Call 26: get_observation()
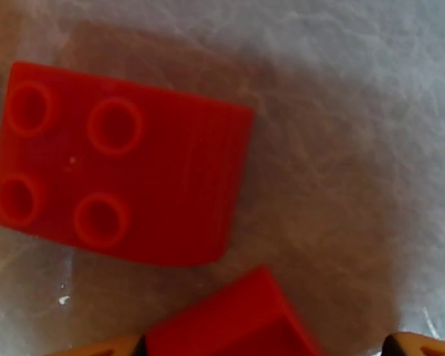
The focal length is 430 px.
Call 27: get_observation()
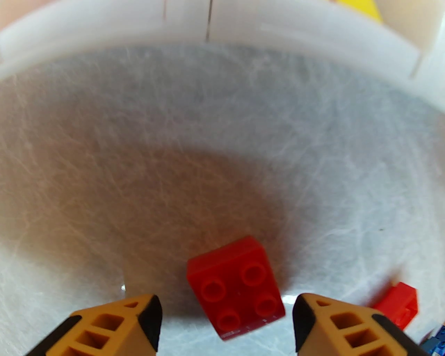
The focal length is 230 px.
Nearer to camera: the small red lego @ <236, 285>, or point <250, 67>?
The small red lego @ <236, 285>

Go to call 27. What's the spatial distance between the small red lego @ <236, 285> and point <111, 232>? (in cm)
About 6.1 centimeters

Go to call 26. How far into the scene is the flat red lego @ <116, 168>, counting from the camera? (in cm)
About 7.2 centimeters

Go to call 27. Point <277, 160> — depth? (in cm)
About 10.5 centimeters

